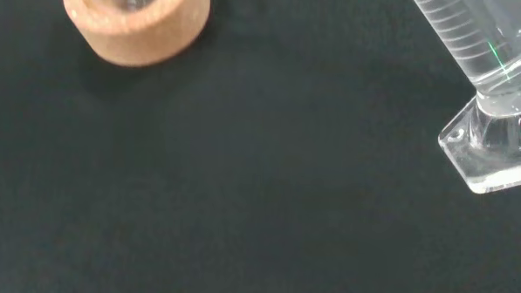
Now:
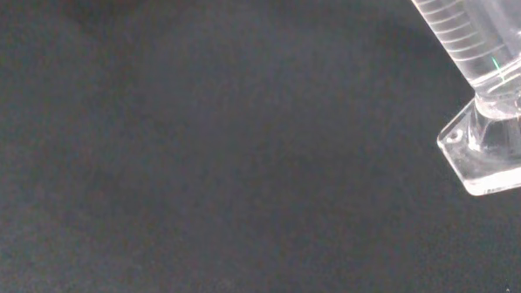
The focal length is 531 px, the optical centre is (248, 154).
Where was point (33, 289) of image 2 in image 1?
out of view
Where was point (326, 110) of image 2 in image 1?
[328, 148]
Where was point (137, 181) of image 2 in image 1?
[152, 233]
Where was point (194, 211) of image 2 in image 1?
[207, 256]
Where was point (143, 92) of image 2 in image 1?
[154, 150]
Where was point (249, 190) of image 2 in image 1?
[259, 231]
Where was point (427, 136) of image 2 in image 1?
[430, 162]
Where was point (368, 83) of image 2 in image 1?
[366, 119]
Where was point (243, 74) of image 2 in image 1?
[246, 124]
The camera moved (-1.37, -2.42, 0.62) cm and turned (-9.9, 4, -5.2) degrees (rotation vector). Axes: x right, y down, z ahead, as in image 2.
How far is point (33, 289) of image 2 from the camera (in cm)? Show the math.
In image 1: out of view, so can't triangulate
Depth by eye: about 23.9 cm
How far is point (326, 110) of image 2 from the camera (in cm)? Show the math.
In image 1: (328, 148)
Lens distortion: small
Corrected for the turn = (328, 148) rotated by (9.9, -4, 5.2) degrees = (296, 61)
Shift in y = 61 - 110 = -49 px
Pixels from centre = 61 - 154 = -93 px
Depth = (focal length * move down - pixels from centre * move ahead) / shift = (531 * (-2.42) - (-93) * 0.62) / (-49) = (-1285.02 - (-57.66)) / (-49) = -1227.36 / (-49) = 25.0 cm
